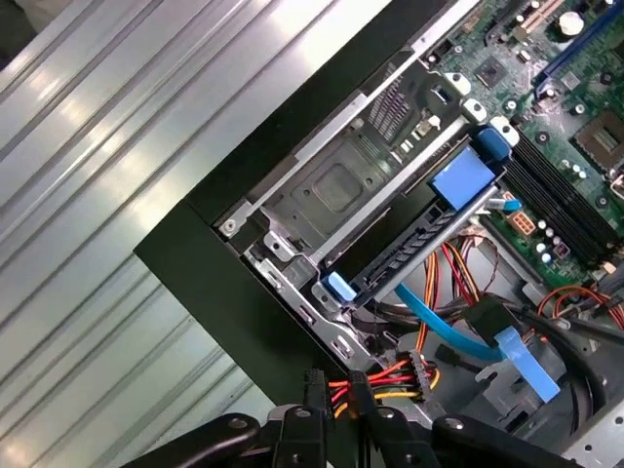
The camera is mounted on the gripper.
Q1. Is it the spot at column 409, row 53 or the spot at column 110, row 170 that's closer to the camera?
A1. spot at column 409, row 53

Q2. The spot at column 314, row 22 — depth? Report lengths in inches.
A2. 14

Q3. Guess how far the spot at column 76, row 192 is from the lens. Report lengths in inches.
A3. 14

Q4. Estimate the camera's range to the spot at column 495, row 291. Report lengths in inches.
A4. 13

